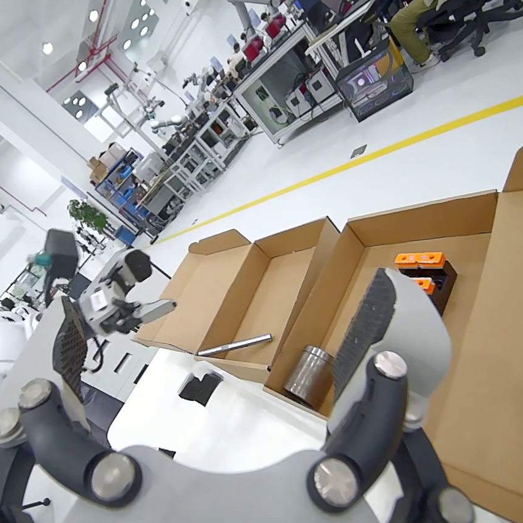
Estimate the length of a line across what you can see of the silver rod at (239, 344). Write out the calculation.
True size ≈ 15.7 cm
Edge pixels: (196, 355), (272, 336)
Size in pixels = √((272 - 196)² + (355 - 336)²) = 78 px
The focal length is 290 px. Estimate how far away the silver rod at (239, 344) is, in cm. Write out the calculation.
Distance from the camera = focal length · true size / size in pixels = 290 · 15.7 / 78 = 58.4 cm
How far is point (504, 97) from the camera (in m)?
1.517
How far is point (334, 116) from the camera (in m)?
3.062
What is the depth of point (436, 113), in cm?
187.5
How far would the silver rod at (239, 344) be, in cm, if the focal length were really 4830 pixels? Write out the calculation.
Distance from the camera = focal length · true size / size in pixels = 4830 · 15.7 / 78 = 972.2 cm
